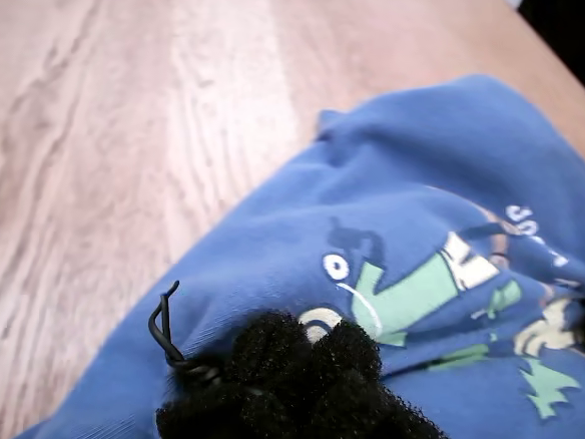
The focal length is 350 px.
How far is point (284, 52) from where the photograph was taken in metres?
0.229

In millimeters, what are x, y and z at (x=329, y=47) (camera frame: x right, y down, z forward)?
(26, -122, 244)

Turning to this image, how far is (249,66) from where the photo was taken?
214mm

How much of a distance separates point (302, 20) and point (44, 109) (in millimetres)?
181

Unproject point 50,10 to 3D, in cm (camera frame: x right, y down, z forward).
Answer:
(-14.1, -12.2, 20.1)

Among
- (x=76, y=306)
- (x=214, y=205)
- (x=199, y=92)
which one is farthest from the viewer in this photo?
(x=199, y=92)

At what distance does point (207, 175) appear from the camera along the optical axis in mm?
164

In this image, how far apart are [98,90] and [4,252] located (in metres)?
0.092

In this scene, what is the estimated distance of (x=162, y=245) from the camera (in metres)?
0.141

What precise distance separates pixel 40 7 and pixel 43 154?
114 mm

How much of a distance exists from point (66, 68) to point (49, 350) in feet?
0.466

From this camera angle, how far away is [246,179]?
0.551ft

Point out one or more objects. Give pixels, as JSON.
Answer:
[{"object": "T-shirt", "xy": [426, 175]}]

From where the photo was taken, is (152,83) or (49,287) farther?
(152,83)

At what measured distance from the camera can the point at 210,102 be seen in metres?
0.190

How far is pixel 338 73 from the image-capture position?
230 millimetres

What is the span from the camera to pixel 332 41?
0.249 metres

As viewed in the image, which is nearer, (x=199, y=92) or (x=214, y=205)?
(x=214, y=205)
